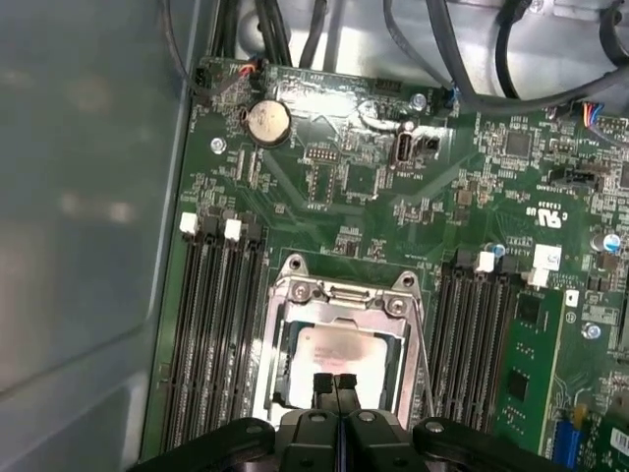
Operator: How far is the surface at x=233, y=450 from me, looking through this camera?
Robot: ~9.7 centimetres
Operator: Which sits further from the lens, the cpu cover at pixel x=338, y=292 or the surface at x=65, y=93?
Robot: the cpu cover at pixel x=338, y=292
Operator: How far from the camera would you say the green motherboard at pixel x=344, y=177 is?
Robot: ~19.1 centimetres
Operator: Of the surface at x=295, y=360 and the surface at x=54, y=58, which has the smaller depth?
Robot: the surface at x=54, y=58
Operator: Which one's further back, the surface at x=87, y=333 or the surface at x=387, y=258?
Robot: the surface at x=387, y=258
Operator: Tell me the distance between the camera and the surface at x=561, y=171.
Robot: ~18.7 centimetres
